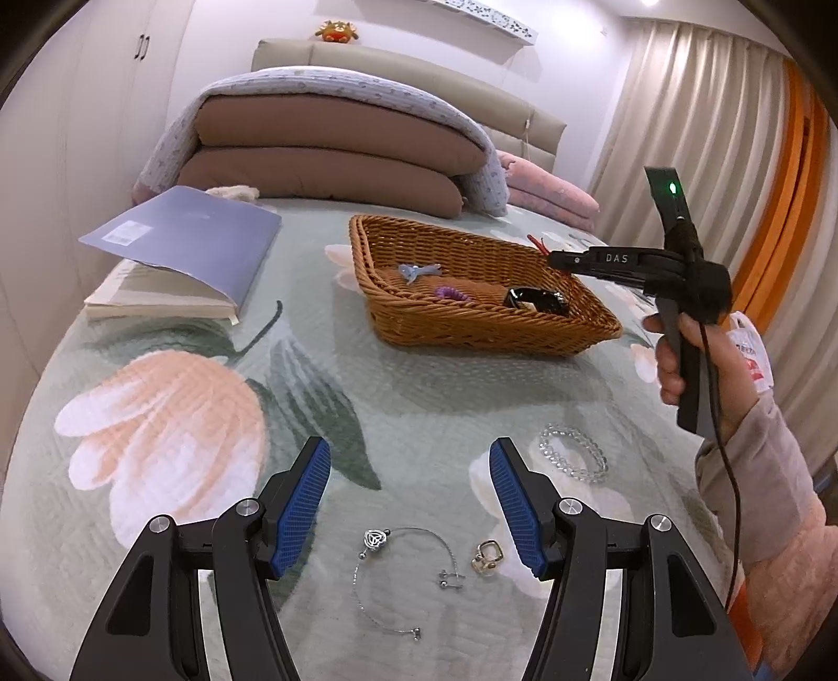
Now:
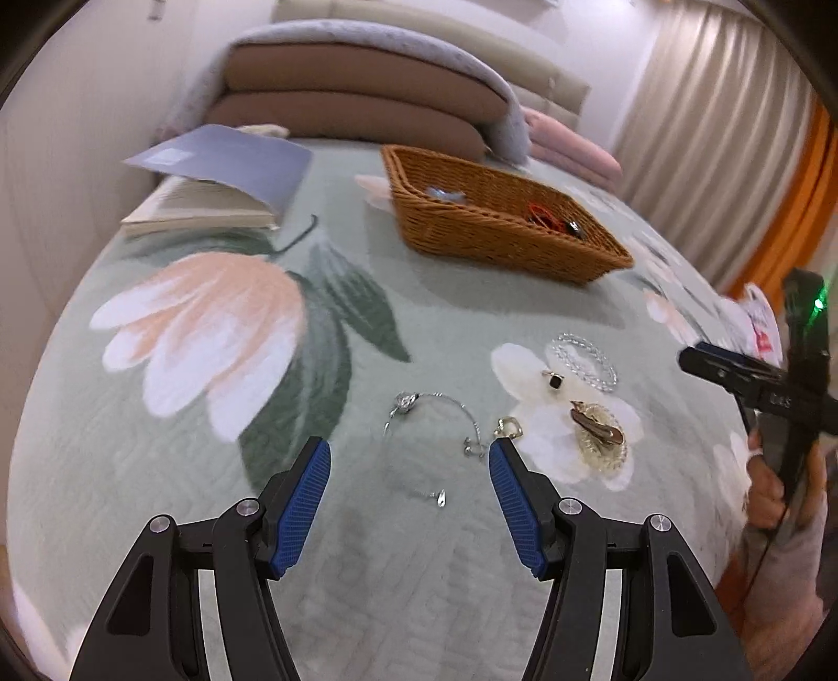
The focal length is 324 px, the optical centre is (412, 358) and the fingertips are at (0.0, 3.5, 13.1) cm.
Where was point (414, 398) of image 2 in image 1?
[385, 536]
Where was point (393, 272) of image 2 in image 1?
[361, 376]
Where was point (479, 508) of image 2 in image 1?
[457, 639]
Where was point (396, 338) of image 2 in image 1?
[365, 461]
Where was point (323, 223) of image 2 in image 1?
[288, 312]
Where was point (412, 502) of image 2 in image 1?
[386, 640]
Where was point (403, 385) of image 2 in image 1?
[372, 520]
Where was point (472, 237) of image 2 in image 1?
[446, 328]
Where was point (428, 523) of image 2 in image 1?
[403, 658]
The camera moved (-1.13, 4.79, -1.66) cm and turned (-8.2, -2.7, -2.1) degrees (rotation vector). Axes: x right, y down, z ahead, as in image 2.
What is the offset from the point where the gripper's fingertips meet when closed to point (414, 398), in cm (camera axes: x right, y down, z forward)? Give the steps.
Match in image 1: (385, 536)
Lens distortion: too large to triangulate
Depth ≈ 18.2 cm
Right of the camera = (x − centre x) × depth ÷ focal length = (414 − 412) × 18.2 ÷ 324 = 0.1 cm
Down from the camera = (y − centre y) × depth ÷ focal length = (398 − 358) × 18.2 ÷ 324 = 2.2 cm
Offset = (right, down, depth) − fingertips = (0.1, 2.2, 18.2) − (0.0, 3.5, 13.1) = (0.1, -1.3, 5.1) cm
Between the fingers? no
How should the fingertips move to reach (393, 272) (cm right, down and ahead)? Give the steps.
Match in image 1: (361, 376)
Lens distortion: small
With the camera's turn undone = (361, 376) rotated by (8.2, 2.7, 2.1) degrees = (377, 328)
Shift in y = 328 − 272 = 56 px
Pixels from centre = 328 − 358 = -30 px
Depth = (focal length × move down − pixels from centre × move ahead) ÷ shift = (324 × 4.79 − (-30) × (-1.66)) ÷ 56 = (1551.96 − 49.8) ÷ 56 = 1502.16 ÷ 56 = 26.8 cm
Right of the camera ≈ -1.7 cm
Down from the camera ≈ -7.3 cm
Offset = (right, down, depth) − fingertips = (-1.7, -7.3, 26.8) − (0.0, 3.5, 13.1) = (-1.7, -10.8, 13.7) cm
Between the fingers? no
